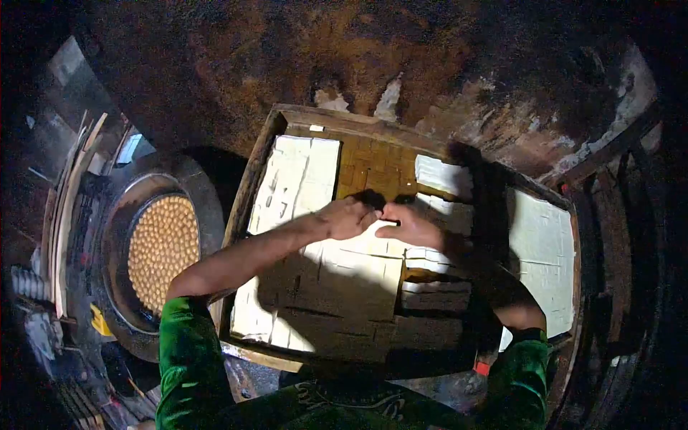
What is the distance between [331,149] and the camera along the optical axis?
0.52 metres

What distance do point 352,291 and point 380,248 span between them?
0.11 meters

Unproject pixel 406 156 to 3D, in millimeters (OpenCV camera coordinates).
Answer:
(162, -163, 558)

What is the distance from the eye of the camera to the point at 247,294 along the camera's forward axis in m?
0.41

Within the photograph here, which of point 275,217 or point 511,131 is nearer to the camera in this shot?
point 275,217

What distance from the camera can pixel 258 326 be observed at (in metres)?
0.39

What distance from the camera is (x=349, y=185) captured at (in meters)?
0.51

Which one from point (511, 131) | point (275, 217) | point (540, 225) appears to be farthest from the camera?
point (511, 131)

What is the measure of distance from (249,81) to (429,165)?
79.8cm

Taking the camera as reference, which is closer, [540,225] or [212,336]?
[212,336]

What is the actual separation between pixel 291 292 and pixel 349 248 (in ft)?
0.50

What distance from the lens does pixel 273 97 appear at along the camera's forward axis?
0.78 metres

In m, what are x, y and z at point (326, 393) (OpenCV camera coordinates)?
(-0.042, 0.391, 0.376)

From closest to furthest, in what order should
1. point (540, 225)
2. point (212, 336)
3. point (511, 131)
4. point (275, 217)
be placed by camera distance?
point (212, 336), point (275, 217), point (540, 225), point (511, 131)

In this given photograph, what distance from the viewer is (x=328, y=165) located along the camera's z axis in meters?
0.50

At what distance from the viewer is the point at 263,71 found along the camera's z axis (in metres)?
0.70

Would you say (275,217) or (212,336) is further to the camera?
(275,217)

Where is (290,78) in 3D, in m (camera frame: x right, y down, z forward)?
(-0.210, -0.536, 0.709)

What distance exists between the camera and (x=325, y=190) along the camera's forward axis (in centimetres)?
48.2

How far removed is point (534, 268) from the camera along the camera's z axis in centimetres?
50.8

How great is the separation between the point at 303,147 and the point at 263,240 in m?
0.29

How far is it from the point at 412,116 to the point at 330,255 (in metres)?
0.69

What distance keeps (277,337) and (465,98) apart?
94.0 centimetres
